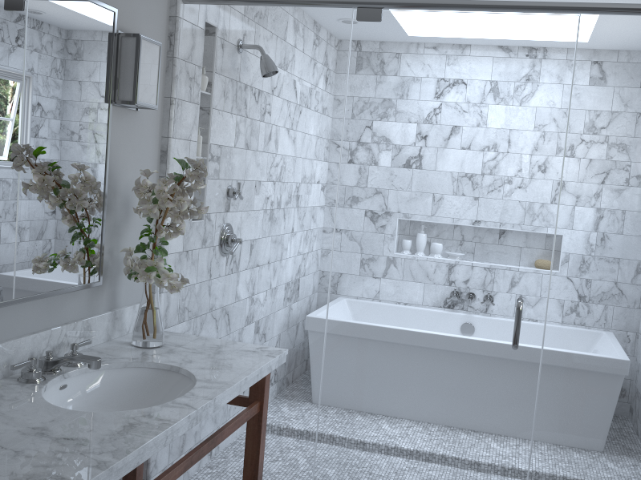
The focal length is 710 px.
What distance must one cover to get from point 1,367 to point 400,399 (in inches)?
157

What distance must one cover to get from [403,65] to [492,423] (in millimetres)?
3962

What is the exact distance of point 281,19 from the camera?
721 centimetres

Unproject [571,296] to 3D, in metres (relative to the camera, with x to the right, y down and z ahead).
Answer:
(2.28, 0.51, 6.40)

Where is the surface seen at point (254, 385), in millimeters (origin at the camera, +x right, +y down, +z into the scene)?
(-245, 541, 2662)

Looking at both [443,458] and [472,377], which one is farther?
[472,377]

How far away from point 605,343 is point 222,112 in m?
3.91

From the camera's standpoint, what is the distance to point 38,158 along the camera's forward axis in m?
2.18

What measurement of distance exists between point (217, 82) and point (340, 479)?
362cm

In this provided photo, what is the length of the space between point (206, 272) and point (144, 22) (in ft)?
10.5

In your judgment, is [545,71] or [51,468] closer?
[51,468]

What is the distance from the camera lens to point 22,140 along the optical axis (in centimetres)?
211

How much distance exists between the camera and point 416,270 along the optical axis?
668 centimetres

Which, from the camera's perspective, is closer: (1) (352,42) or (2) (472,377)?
(2) (472,377)

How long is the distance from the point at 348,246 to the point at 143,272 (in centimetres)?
453

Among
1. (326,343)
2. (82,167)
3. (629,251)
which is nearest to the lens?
(82,167)

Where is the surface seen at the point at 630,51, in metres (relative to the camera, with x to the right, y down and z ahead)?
(3.20, -1.94, 7.25)

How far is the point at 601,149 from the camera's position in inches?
271

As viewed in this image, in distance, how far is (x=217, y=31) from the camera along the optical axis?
6689 millimetres

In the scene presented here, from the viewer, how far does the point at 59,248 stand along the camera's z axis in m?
2.33

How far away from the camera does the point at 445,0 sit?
2.61 metres

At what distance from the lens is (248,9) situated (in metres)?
6.96

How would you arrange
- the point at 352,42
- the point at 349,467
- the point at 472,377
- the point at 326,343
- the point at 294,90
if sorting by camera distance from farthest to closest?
the point at 352,42 > the point at 294,90 > the point at 326,343 > the point at 472,377 > the point at 349,467
